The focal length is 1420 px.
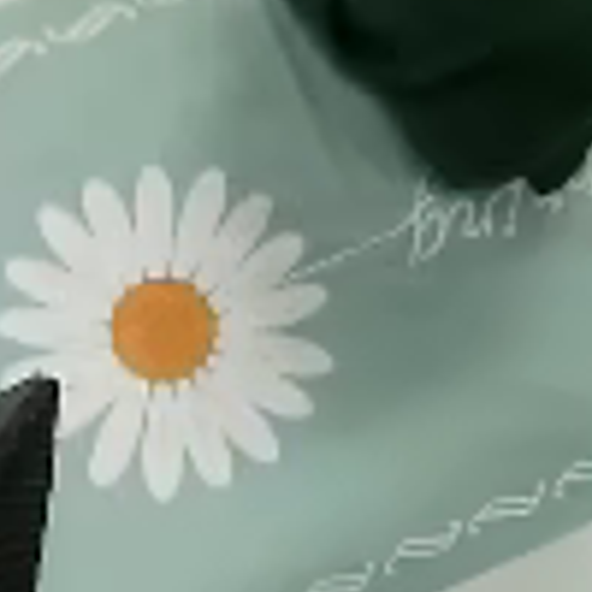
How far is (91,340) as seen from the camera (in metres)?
0.51

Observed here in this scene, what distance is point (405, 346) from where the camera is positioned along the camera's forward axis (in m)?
0.53

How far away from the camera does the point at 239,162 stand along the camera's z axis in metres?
0.52

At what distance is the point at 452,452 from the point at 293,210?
0.353 ft

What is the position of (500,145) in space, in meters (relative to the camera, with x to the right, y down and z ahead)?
(0.072, -0.053, 0.496)

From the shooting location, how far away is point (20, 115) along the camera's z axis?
1.668 feet

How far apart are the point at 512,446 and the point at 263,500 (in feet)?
0.31

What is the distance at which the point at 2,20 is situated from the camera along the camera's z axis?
0.51 meters

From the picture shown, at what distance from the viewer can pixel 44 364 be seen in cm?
51.3

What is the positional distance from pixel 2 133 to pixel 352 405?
0.524ft

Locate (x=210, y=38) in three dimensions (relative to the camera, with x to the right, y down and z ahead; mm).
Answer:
(-31, -94, 514)

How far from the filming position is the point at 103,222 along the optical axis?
1.682ft

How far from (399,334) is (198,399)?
0.08 meters

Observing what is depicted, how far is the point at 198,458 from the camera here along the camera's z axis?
0.52m

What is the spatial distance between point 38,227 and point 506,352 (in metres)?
0.18

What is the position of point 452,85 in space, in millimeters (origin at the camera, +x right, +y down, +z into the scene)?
(54, -72, 485)

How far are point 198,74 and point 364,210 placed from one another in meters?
0.08

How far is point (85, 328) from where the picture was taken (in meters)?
0.51
